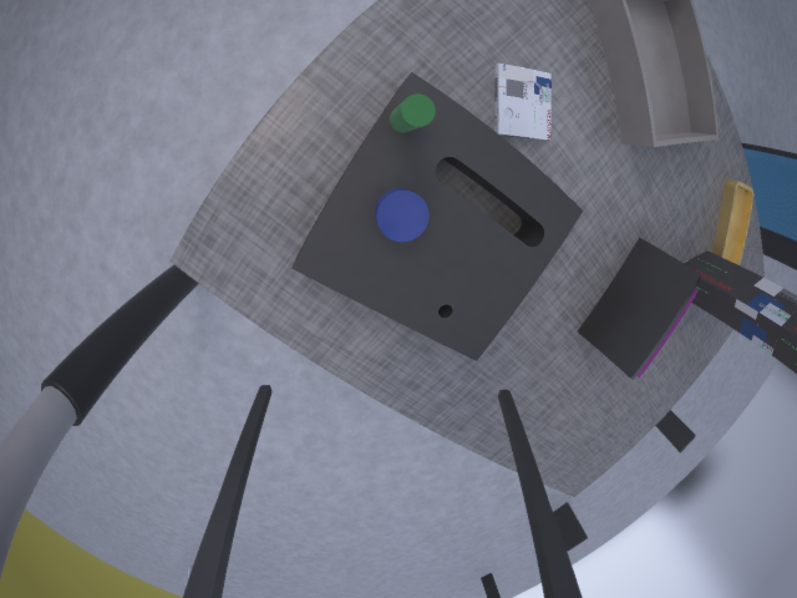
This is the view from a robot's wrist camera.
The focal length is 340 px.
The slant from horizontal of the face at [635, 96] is 90 degrees.
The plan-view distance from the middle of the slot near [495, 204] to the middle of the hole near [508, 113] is 8.9 cm.
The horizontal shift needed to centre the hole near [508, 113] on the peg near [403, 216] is 14.2 cm.
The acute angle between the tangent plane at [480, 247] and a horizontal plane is 0 degrees.
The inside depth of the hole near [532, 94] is 0.4 cm.
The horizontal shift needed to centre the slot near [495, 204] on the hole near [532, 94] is 12.0 cm.
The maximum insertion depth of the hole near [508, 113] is 0.3 cm.
